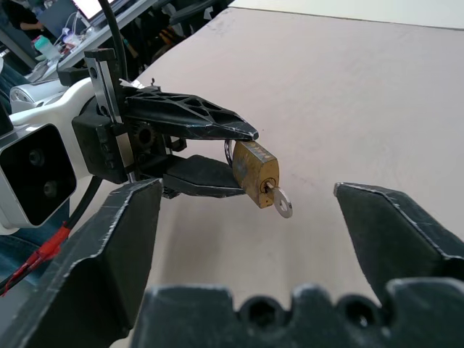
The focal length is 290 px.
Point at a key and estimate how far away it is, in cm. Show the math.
Pixel: (279, 200)
Opposite edges: (270, 182), (290, 217)
Apparent size = √((290 − 270)² + (217 − 182)²) = 40 px
Actual size ≈ 1.8 cm
Distance = focal length × actual size ÷ apparent size = 290 × 1.8 ÷ 40 = 13.1 cm
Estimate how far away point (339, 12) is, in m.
0.32
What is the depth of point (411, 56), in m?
0.22
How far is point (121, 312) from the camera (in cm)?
6.7
